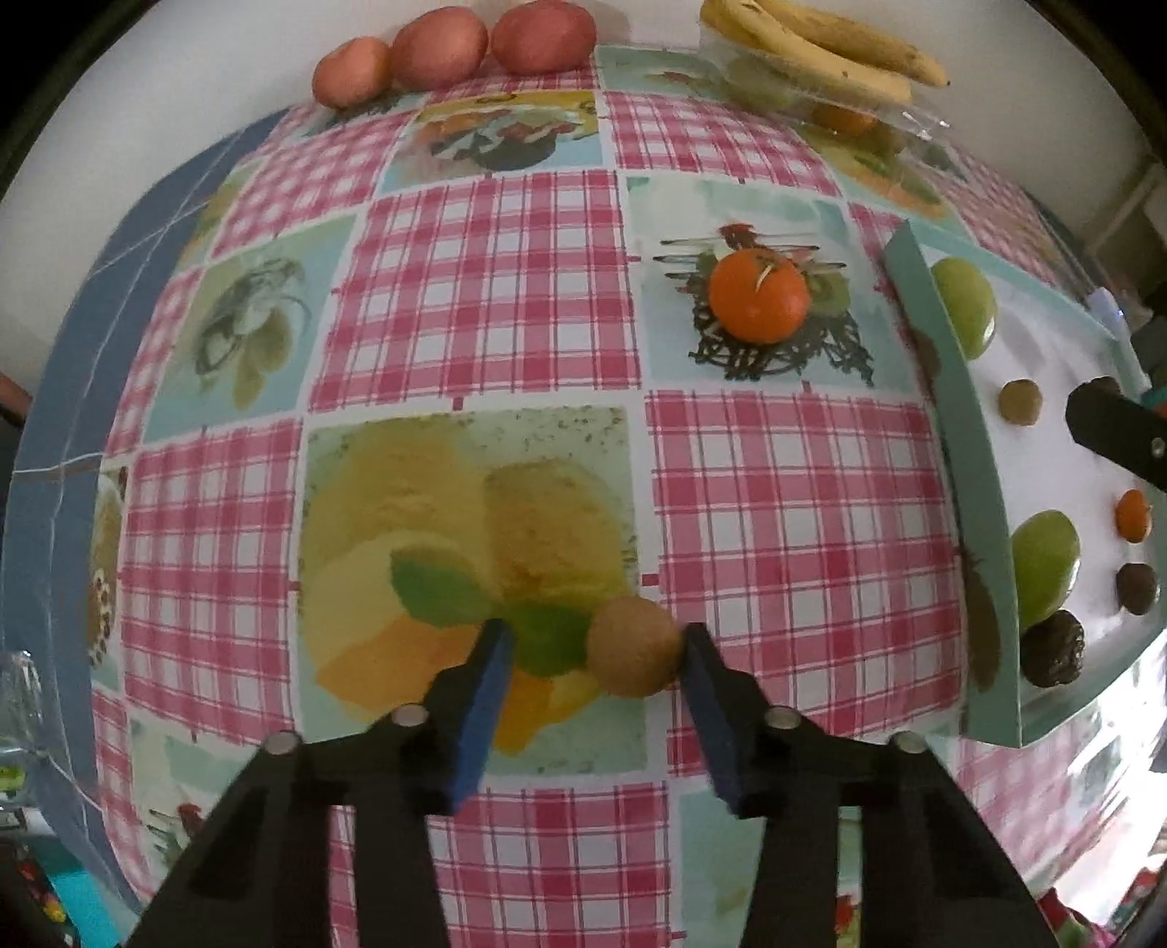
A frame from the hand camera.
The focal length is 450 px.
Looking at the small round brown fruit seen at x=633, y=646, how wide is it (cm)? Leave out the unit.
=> 2.5
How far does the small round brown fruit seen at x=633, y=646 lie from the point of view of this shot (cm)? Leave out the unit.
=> 10.6
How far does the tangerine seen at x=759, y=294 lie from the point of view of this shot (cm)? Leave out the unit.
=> 12.4
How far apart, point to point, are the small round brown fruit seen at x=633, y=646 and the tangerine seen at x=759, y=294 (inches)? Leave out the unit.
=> 4.4
